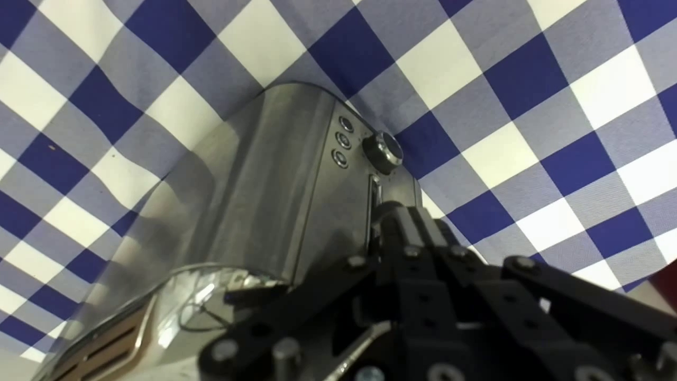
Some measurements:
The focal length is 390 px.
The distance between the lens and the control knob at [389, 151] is 22.9 cm.
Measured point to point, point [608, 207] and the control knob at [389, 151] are 20.5 cm apart.
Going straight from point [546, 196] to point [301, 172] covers 22.0 cm.
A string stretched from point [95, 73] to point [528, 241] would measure 35.7 cm.
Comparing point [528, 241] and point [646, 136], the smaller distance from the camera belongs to point [646, 136].
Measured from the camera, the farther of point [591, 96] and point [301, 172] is point [591, 96].
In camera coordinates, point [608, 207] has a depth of 31.0 cm.
